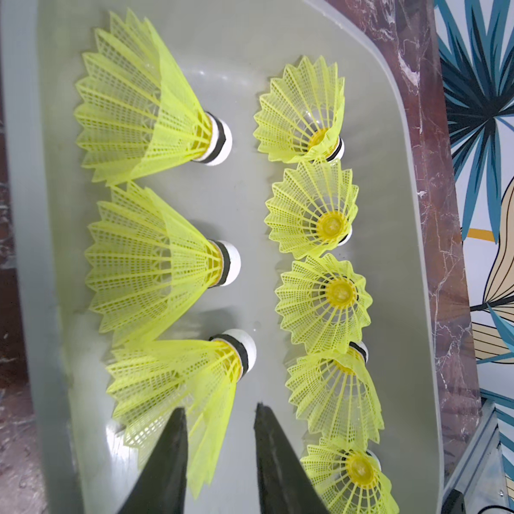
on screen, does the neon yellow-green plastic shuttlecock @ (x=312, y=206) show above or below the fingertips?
above
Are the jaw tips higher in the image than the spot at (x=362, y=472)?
yes
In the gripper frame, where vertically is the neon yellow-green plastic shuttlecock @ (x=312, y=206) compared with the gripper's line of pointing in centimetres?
2.3 centimetres up
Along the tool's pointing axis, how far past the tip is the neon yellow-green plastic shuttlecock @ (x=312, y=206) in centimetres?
about 14.2 centimetres
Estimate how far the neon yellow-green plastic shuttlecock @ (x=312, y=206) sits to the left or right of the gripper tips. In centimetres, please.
6.7 centimetres right
